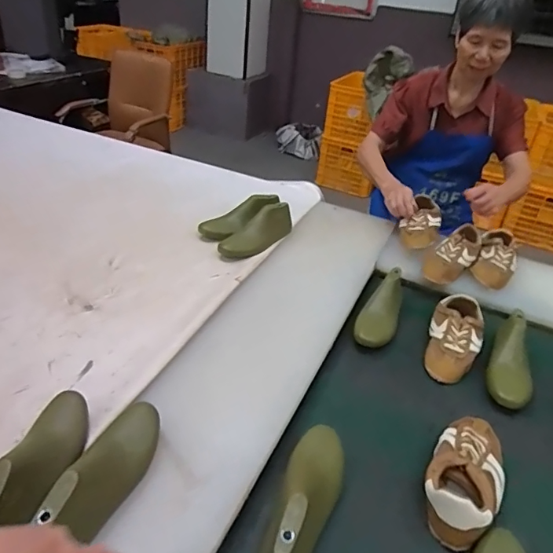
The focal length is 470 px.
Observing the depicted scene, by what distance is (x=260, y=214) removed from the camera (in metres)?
1.18

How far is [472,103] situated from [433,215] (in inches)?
18.34

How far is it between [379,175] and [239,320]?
27.71 inches

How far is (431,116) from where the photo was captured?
1465 millimetres

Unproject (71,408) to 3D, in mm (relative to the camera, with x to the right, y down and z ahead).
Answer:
(-307, 196, 705)

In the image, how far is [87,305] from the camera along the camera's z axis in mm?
932

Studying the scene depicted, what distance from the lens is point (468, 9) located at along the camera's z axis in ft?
4.18

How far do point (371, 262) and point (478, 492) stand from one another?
0.61 metres

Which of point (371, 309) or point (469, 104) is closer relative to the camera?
point (371, 309)

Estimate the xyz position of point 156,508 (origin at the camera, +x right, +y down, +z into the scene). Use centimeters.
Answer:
(-15.6, 29.7, 62.4)

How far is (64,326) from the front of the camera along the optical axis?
2.881 ft

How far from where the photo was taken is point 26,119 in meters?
1.73

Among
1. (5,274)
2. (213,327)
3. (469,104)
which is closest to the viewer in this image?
(213,327)

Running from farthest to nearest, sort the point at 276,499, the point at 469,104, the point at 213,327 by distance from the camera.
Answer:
the point at 469,104
the point at 213,327
the point at 276,499

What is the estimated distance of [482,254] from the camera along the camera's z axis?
3.972 feet

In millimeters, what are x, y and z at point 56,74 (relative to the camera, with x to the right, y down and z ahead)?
(-1219, -1120, 2434)

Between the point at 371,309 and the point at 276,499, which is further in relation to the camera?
the point at 371,309

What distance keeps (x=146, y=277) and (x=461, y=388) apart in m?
0.68

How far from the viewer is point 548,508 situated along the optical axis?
29.71 inches

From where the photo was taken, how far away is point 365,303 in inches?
41.41

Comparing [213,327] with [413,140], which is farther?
[413,140]

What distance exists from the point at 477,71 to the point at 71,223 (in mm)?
1228

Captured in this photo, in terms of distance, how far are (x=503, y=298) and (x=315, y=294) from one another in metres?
0.46
